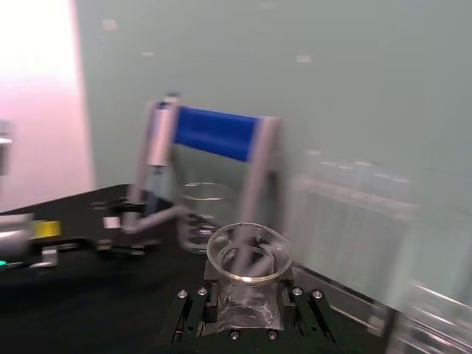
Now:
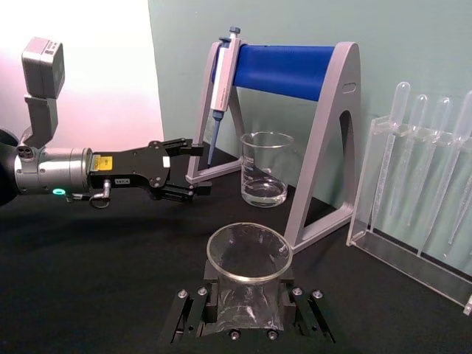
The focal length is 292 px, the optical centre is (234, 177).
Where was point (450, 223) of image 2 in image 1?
[357, 259]
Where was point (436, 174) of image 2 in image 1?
[344, 220]
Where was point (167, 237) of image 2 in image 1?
[111, 295]
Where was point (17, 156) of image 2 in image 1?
out of view
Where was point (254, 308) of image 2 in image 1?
moved
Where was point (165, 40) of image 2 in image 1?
[98, 88]
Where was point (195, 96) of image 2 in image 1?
[130, 144]
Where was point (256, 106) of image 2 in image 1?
[192, 157]
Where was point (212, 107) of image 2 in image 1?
[154, 163]
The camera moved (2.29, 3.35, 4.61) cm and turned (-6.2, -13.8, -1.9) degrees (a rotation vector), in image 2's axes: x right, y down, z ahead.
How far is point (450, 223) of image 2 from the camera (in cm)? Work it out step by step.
Same point in image 1: (357, 259)
Lens distortion: small
Without the rotation = (357, 259) rotated by (6.2, 13.8, 1.9) degrees = (443, 241)
Disparity in y = 241 − 223 = 18 px
Pixels from centre = 241 − 177 = 64 px
Depth = (focal length × move down − pixels from centre × move ahead) / disparity = (292 × 3.35 − 64 × 4.61) / 18 = (978.2 − 295.04) / 18 = 683.16 / 18 = 38.0 cm
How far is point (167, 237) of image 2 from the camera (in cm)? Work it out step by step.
Same point in image 1: (111, 295)
Lens distortion: small
Without the rotation = (111, 295) rotated by (6.2, 13.8, 1.9) degrees = (187, 250)
Disparity in x = 187 − 167 = 20 px
Pixels from centre = 187 − 234 = -47 px
Depth = (focal length × move right − pixels from centre × move ahead) / disparity = (292 × 2.29 − (-47) × 4.61) / 20 = (668.68 − (-216.67)) / 20 = 885.35 / 20 = 44.3 cm
